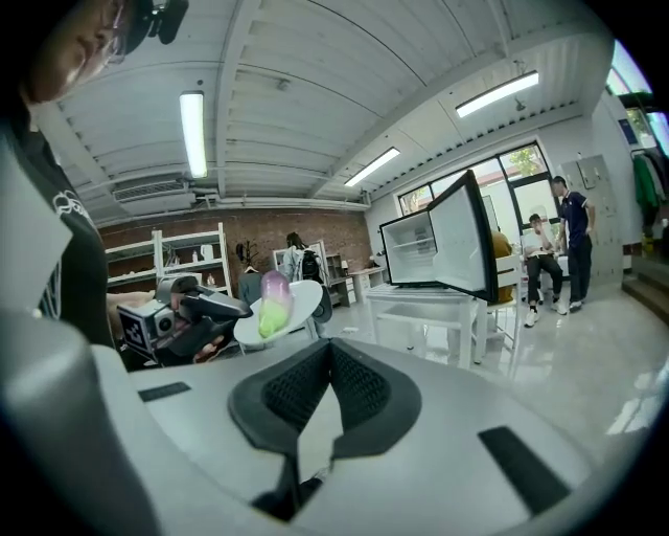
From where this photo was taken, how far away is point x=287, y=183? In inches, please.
124.3
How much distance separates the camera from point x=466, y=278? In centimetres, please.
53.3
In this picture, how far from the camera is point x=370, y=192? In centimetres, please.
444.7
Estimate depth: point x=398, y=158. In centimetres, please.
284.8
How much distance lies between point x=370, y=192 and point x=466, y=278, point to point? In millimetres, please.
4543
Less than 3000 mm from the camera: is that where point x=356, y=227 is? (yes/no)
No
